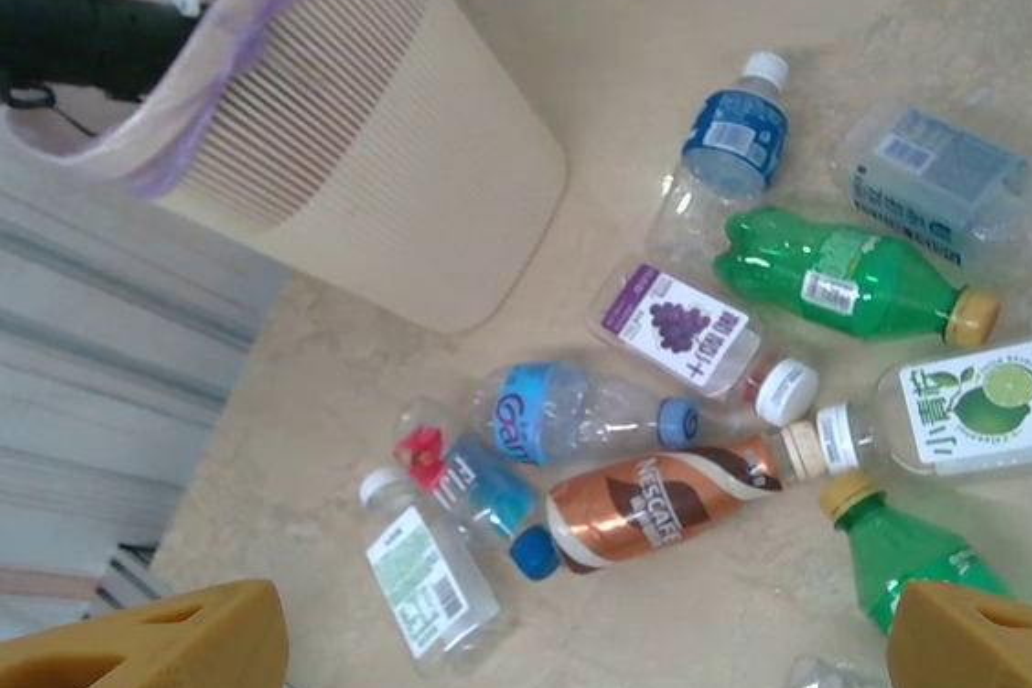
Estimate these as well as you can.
Which direction, right or left, gets the brown bottle at [650, 504] over to the green bottle at [840, 268]?
=> right
Is the width of the green bottle at [840, 268] over 10 cm? (yes/no)
=> no
For moving the brown bottle at [650, 504] to the green bottle at [840, 268], state the direction in the image: up or down.
=> up
